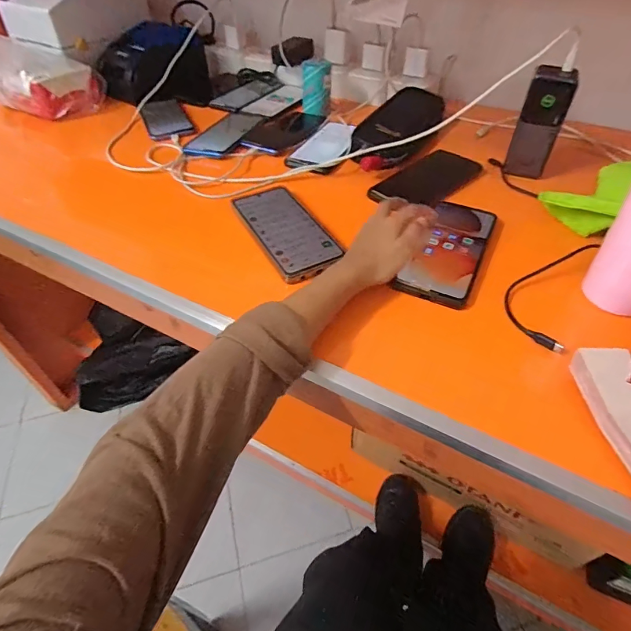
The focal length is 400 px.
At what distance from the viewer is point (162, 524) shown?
0.768ft

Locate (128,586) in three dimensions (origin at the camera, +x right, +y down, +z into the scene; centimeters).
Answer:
(-9.5, 13.9, 21.0)

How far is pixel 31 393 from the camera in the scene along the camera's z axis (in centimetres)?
125.2

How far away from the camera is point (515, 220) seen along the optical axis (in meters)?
0.484

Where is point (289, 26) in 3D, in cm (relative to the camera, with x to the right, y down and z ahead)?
(-5.0, -56.8, 78.6)

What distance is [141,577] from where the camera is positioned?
21.7 cm

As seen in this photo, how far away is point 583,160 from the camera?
0.576m

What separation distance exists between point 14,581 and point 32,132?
882 millimetres

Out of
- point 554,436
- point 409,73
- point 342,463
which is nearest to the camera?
point 554,436

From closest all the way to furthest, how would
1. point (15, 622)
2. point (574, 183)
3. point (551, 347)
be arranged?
point (15, 622) → point (551, 347) → point (574, 183)

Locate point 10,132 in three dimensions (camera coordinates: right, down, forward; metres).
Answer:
(-0.595, -0.356, 0.795)

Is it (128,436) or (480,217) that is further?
(480,217)

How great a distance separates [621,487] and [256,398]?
0.873ft

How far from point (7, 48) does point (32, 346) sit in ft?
2.469

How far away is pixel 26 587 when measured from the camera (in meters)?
0.191

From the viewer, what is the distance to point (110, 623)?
0.655ft

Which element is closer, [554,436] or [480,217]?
[554,436]

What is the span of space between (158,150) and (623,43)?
82.4 cm

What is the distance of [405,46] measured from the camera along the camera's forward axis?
0.709 metres

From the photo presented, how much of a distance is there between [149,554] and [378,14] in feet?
1.945

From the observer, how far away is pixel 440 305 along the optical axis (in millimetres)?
397

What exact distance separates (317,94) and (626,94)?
57.5 centimetres

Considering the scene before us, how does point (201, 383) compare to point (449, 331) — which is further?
point (449, 331)
